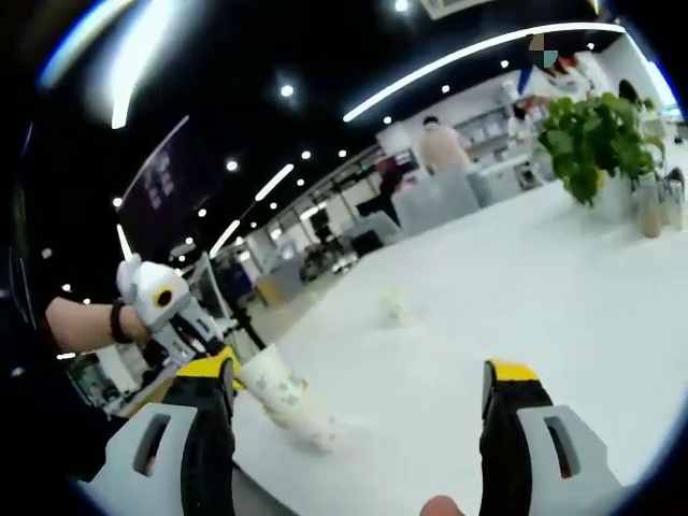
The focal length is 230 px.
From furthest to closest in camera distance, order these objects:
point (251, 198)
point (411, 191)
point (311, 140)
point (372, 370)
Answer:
point (251, 198) → point (311, 140) → point (411, 191) → point (372, 370)

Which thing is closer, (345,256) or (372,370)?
(372,370)

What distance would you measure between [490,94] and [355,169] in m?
3.899

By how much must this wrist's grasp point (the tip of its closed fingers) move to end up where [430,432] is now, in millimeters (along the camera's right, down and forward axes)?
(76, 144, 74)

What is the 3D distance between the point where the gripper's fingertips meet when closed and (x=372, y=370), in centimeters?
28.9

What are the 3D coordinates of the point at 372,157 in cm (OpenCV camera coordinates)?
(43.3, -265.8, 538.7)

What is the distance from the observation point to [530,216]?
590 mm

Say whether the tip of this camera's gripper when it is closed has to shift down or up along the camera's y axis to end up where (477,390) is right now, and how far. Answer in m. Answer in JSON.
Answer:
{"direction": "down", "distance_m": 0.105}

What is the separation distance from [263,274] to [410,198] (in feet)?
16.785

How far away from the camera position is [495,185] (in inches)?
89.52

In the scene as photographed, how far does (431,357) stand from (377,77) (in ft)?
13.427

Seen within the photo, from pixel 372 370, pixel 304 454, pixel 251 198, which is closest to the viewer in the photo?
pixel 304 454

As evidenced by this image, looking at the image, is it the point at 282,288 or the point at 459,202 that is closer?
the point at 459,202

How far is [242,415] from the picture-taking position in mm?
391

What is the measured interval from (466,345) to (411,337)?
12.5 cm

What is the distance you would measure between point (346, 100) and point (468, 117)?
265.0cm

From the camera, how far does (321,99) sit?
2995mm

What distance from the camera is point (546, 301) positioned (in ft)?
0.888

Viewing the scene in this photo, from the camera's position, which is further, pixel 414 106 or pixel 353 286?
pixel 414 106

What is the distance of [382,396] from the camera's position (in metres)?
0.305

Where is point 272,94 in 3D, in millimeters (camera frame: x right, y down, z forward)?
(-1146, -2322, 2377)

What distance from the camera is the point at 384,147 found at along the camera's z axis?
502.1 cm

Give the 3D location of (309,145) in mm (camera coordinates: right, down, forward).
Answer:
(-968, -2429, 4272)

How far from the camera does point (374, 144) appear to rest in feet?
17.526

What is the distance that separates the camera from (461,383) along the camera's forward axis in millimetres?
250

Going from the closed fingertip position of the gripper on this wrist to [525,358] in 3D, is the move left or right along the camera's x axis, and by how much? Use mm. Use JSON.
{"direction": "right", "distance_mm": 208}

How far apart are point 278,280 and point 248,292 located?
42.07 inches
